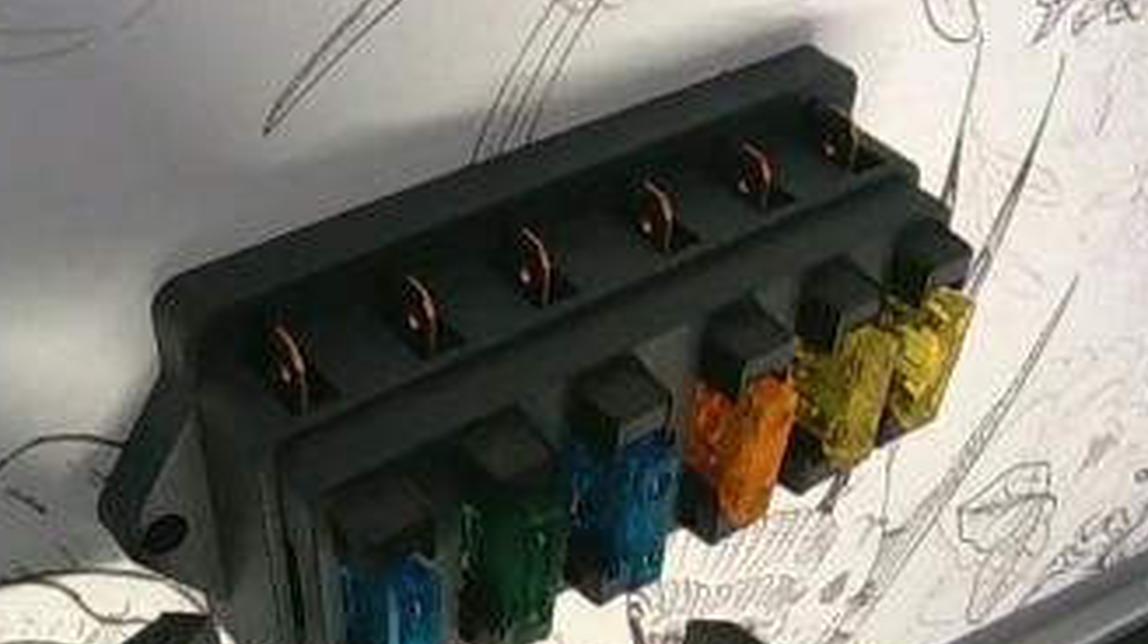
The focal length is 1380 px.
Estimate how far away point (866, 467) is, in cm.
25.8
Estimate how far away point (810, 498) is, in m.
0.251
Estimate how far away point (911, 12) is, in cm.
18.4
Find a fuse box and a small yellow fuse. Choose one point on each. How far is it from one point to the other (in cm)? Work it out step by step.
Fuse box: pixel (439, 411), depth ≈ 13.6 cm
Small yellow fuse: pixel (845, 383), depth ≈ 16.0 cm
Gap across the image ≈ 4.7 cm
Depth gap = 16.0 − 13.6 = 2.4 cm
Straight-line distance = √(gap across the image² + depth gap²) = √(4.7² + 2.4²) = 5.3 cm
